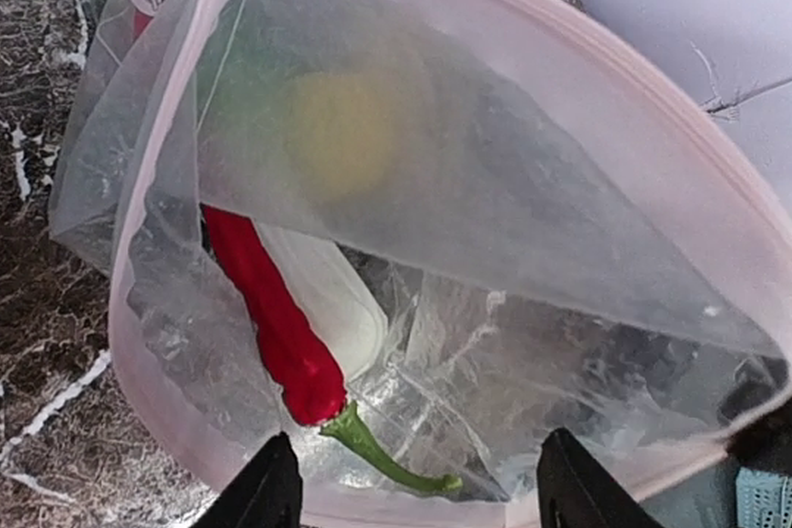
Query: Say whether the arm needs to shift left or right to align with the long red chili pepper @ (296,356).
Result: Left
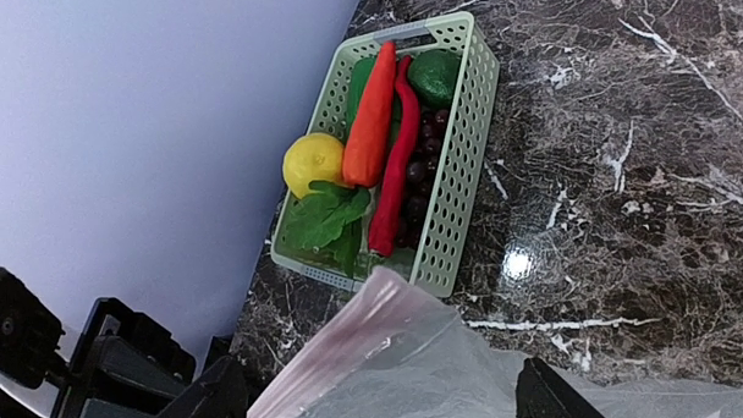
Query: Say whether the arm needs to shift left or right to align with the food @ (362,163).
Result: Left
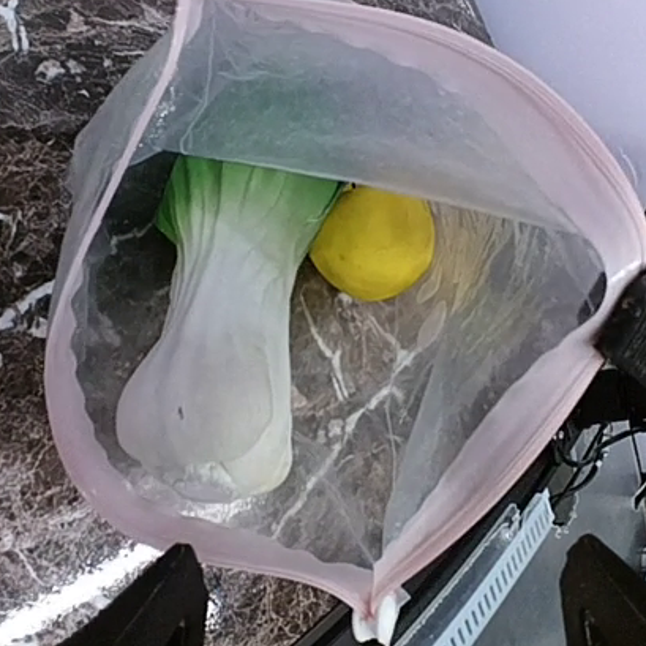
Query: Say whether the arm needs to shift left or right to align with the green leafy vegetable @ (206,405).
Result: Left
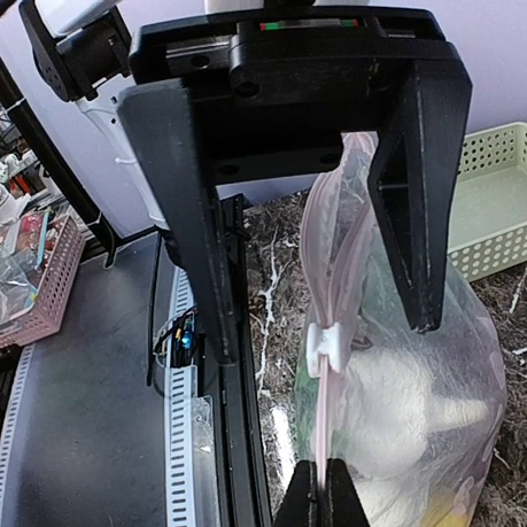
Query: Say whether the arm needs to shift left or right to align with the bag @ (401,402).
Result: Right
